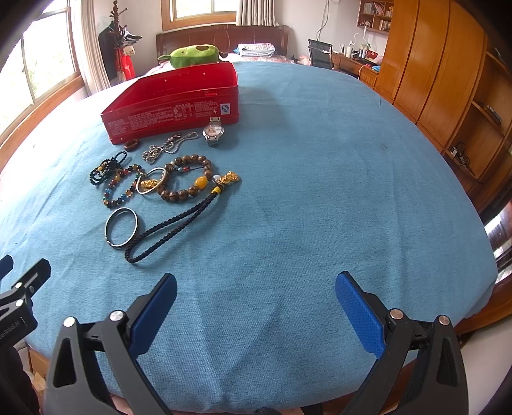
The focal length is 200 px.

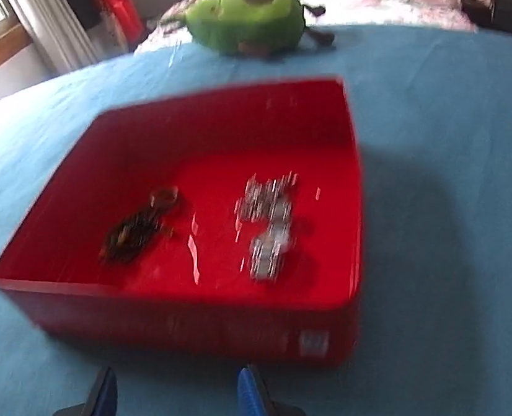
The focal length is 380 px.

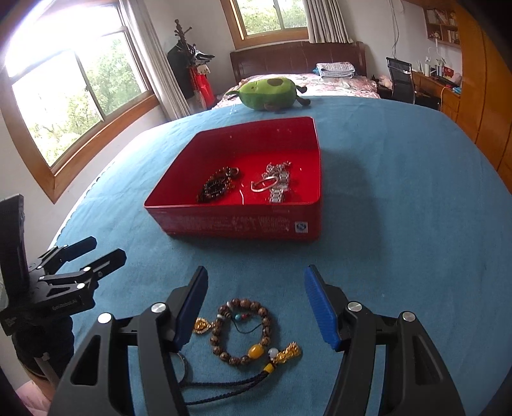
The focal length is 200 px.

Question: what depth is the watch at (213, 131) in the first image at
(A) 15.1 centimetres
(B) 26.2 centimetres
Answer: B

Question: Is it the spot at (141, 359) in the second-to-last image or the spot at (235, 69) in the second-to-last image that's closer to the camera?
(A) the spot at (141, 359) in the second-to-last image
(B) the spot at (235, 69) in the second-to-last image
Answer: A

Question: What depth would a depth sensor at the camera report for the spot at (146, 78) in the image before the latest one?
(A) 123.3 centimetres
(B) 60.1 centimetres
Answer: B

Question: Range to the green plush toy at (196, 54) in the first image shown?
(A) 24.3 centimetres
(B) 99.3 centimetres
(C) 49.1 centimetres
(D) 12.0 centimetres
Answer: C

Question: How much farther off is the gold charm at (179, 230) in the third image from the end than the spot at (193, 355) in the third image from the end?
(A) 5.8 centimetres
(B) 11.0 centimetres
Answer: A

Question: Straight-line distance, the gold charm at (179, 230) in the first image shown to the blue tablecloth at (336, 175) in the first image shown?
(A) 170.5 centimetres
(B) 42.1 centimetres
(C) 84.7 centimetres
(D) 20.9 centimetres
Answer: D

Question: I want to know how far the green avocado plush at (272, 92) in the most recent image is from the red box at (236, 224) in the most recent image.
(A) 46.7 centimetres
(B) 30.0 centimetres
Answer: A

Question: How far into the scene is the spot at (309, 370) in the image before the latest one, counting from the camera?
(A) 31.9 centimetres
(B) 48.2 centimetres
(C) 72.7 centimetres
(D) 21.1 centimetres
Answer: D

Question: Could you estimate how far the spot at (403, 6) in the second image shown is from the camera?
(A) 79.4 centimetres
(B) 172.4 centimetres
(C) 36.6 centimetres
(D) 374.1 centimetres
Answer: B

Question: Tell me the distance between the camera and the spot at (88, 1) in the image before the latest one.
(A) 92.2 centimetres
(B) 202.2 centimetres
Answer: B

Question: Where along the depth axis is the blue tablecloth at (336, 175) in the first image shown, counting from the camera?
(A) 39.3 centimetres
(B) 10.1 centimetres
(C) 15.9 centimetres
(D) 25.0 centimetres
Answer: D

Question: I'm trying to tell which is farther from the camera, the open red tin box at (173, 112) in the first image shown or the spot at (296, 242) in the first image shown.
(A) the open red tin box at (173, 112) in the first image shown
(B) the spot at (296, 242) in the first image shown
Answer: A

